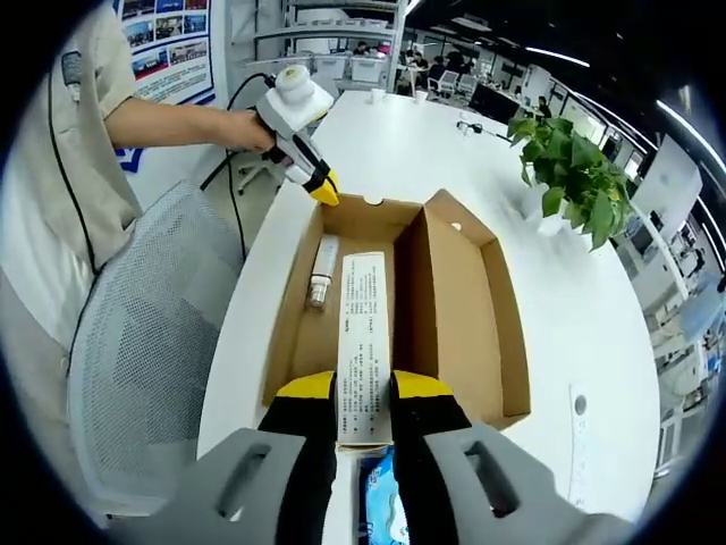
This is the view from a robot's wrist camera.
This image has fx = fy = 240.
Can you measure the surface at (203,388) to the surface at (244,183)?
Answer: Approx. 172.2 cm.
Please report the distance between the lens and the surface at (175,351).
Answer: Approx. 22.9 cm.
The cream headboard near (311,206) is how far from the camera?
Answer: I can't find the cream headboard in this picture.
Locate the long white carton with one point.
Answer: (363,341)
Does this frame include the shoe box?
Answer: Yes.
